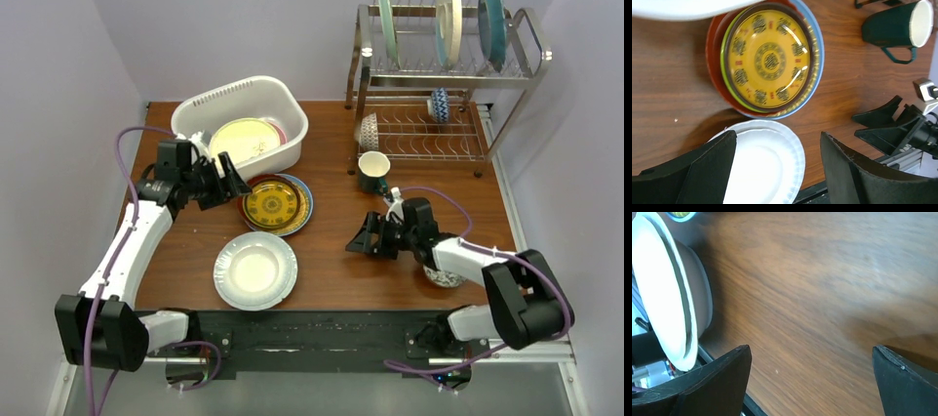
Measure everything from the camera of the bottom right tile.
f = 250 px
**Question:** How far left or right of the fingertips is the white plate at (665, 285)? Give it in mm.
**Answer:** Left by 178 millimeters.

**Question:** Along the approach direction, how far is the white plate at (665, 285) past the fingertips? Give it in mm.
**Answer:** 140 millimeters.

